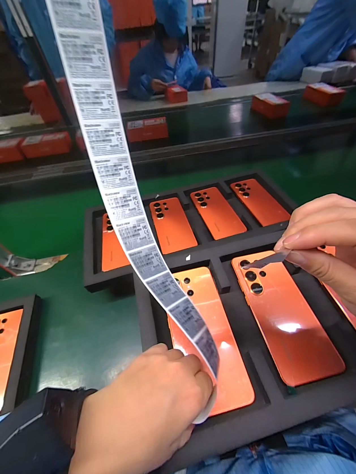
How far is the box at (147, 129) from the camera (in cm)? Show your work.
Opposite edges: (126, 132), (167, 126)
Real size across the view: about 19.8 cm
Size in the image = sqrt((167 - 126)^2 + (132 - 126)^2) = 41 px
Focal length: about 200 px
Distance from the camera = focal length * real size / size in the image = 200 * 19.8 / 41 = 96.6 cm
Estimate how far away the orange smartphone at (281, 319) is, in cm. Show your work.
Opposite edges: (259, 252), (317, 380)
Real size across the view: about 19.4 cm
Size in the image = sqrt((317 - 259)^2 + (380 - 252)^2) = 141 px
Distance from the camera = focal length * real size / size in the image = 200 * 19.4 / 141 = 27.5 cm
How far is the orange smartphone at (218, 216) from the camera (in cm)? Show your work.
Opposite edges: (204, 189), (232, 235)
Real size across the view: about 13.0 cm
Size in the image = sqrt((232 - 204)^2 + (235 - 189)^2) = 54 px
Distance from the camera = focal length * real size / size in the image = 200 * 13.0 / 54 = 48.1 cm
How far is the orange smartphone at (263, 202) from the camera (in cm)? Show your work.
Opposite edges: (242, 180), (278, 223)
Real size across the view: about 14.0 cm
Size in the image = sqrt((278 - 242)^2 + (223 - 180)^2) = 56 px
Distance from the camera = focal length * real size / size in the image = 200 * 14.0 / 56 = 50.0 cm
